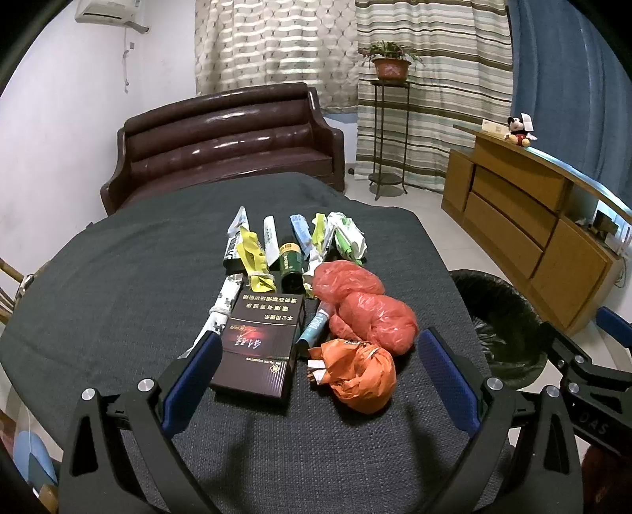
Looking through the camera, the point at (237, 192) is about 0.50 metres away.
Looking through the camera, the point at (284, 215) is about 0.36 metres away.
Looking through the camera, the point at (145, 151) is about 1.54 metres away.
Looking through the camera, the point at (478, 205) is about 1.21 metres away.
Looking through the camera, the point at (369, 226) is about 0.32 metres away.
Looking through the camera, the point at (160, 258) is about 0.28 metres away.
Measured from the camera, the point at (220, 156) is 1.78 metres away.
